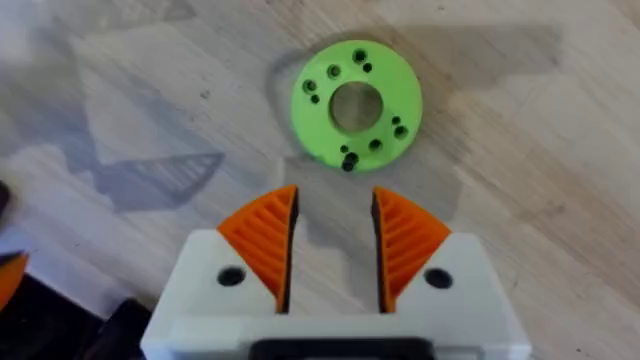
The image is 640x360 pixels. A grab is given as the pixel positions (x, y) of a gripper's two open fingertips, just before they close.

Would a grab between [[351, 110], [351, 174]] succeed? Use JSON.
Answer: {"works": true}

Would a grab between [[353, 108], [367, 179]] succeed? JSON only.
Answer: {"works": true}

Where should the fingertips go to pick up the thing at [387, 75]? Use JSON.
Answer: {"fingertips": [[280, 111], [351, 106]]}

